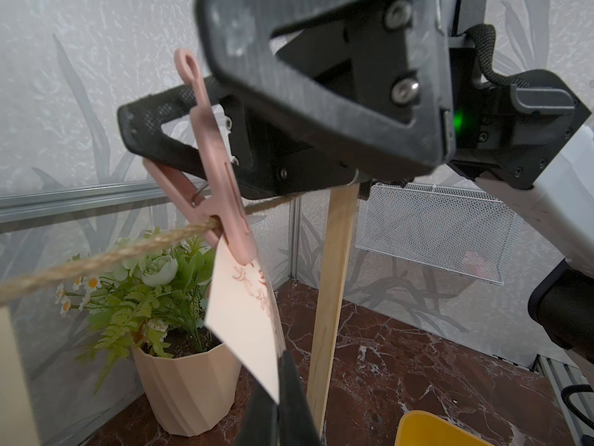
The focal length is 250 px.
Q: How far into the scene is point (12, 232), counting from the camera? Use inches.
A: 12.2 in
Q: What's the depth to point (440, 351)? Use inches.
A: 26.5 in
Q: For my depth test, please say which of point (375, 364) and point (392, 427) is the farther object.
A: point (375, 364)
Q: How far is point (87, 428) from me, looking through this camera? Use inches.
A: 16.4 in
